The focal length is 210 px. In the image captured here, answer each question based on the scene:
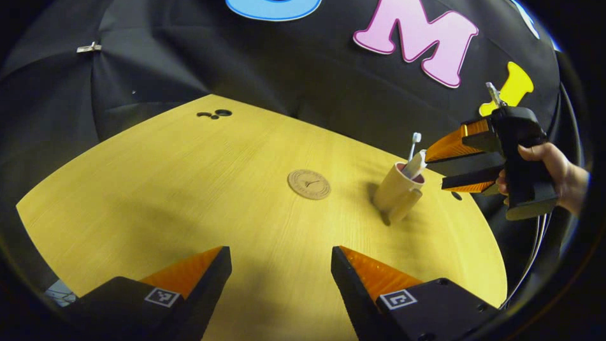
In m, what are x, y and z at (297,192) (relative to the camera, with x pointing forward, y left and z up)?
(0.378, 0.009, -0.046)

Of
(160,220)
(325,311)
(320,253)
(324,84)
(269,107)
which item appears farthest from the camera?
(269,107)

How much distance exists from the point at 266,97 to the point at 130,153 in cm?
47.1

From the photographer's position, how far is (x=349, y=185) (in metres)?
0.452

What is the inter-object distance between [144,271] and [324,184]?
0.364m

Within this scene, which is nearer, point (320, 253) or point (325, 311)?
point (325, 311)

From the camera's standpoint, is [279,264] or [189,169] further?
[189,169]

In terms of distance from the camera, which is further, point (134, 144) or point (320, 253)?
point (134, 144)

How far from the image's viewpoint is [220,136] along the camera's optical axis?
456 millimetres

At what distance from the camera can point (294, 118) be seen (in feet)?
2.236

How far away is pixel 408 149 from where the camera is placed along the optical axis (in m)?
0.651

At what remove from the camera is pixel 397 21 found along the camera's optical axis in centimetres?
36.3

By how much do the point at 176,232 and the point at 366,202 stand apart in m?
0.360

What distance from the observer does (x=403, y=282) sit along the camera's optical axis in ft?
0.304

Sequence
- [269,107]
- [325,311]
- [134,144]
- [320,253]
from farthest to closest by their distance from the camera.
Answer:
[269,107]
[134,144]
[320,253]
[325,311]

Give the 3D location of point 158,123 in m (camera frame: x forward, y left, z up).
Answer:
(0.410, 0.365, 0.133)

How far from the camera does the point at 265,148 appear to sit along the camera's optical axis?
47.3cm

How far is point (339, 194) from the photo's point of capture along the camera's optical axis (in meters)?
0.412

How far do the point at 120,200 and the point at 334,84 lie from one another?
2.011 feet

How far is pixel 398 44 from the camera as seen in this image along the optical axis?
41.6cm

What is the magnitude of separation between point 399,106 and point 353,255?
1.881 feet

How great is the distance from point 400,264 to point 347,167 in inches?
12.04

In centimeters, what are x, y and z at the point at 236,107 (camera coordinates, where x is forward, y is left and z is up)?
(61.9, 21.9, 23.7)
